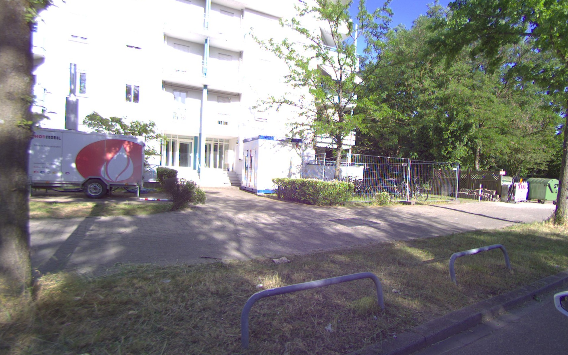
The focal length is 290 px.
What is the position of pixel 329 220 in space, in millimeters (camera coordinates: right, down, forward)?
(1162, 1050, 7850)

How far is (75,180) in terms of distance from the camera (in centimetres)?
934

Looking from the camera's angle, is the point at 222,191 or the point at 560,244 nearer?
the point at 560,244

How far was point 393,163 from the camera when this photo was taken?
2832 centimetres

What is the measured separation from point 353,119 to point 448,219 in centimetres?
458

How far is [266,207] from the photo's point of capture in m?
9.16

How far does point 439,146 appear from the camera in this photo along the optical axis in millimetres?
21891

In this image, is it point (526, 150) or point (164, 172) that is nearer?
point (164, 172)

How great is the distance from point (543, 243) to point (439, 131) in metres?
16.9

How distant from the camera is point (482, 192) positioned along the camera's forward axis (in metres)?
17.4

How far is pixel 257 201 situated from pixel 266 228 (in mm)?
4229

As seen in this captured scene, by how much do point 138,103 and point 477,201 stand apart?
19.5 m

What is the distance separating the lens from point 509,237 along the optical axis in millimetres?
6817

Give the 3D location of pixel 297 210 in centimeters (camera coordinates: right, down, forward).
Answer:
(35, 91, 905)

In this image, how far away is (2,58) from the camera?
2308 mm

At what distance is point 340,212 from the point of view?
30.0 ft

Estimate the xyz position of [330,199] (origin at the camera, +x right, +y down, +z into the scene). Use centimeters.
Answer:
(162, 70, 1074)

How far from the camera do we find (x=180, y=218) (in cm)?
698

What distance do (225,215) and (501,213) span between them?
10.6 meters

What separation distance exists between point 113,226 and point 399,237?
606 centimetres

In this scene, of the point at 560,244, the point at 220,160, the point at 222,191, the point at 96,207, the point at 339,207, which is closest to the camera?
the point at 560,244

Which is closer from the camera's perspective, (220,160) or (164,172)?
(164,172)

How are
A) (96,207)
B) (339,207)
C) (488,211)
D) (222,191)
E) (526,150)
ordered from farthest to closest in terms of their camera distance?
(526,150), (222,191), (488,211), (339,207), (96,207)
